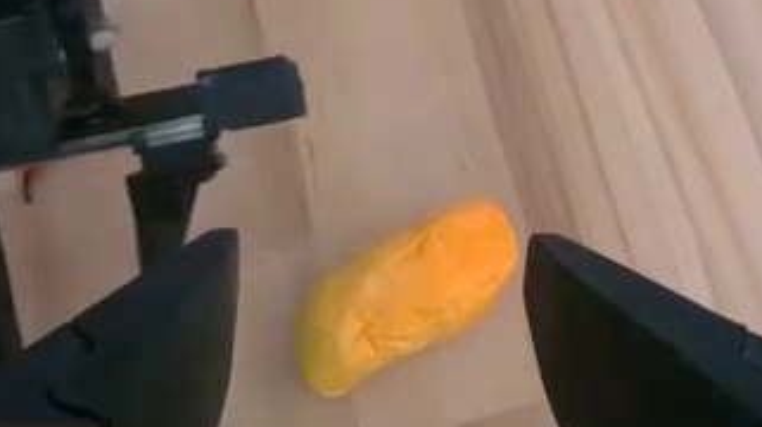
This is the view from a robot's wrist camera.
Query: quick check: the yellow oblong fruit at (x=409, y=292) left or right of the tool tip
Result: right
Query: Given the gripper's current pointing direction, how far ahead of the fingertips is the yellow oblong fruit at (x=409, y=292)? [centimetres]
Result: 20.0 cm
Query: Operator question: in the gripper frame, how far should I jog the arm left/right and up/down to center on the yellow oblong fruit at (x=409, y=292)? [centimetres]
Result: right: 2.6 cm, down: 13.4 cm
